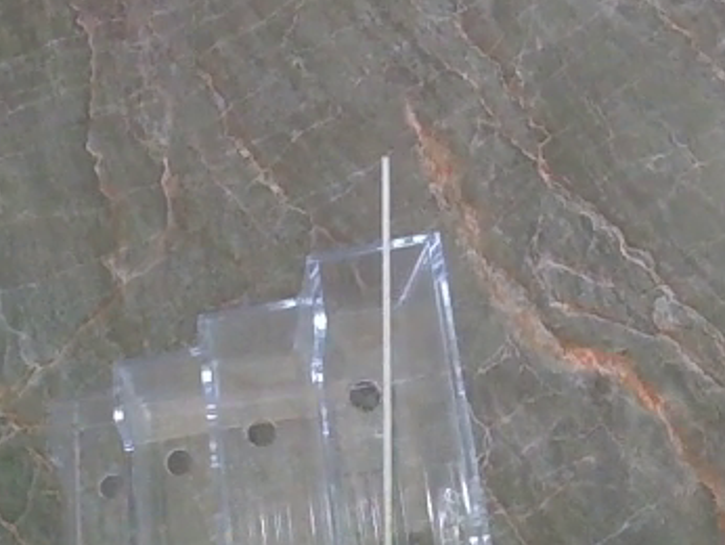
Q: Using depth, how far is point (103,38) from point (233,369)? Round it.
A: About 0.13 metres apart.
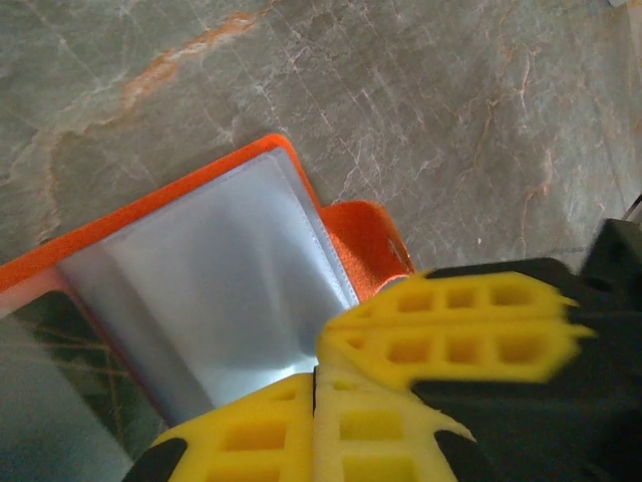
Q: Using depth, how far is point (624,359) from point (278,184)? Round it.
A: About 0.09 metres apart.
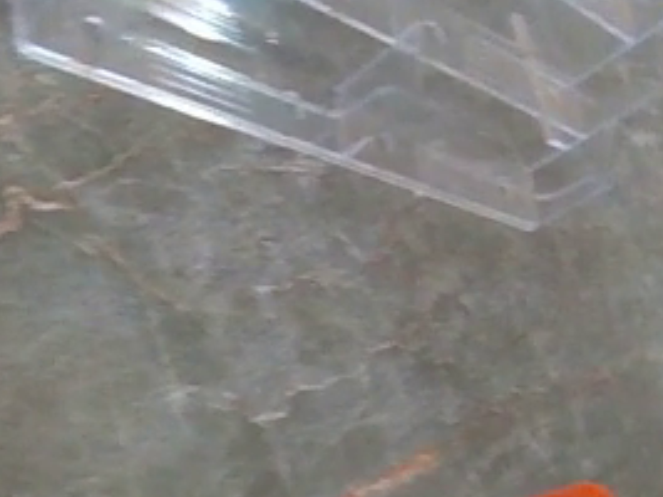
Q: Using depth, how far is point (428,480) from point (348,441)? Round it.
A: About 0.03 metres apart.
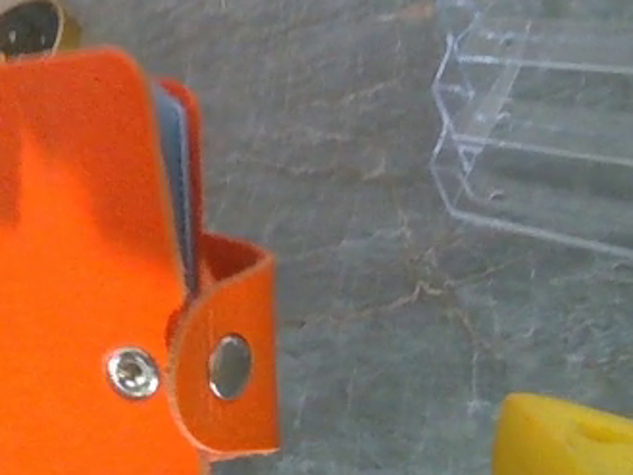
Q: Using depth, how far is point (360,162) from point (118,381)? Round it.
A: About 0.26 metres apart.
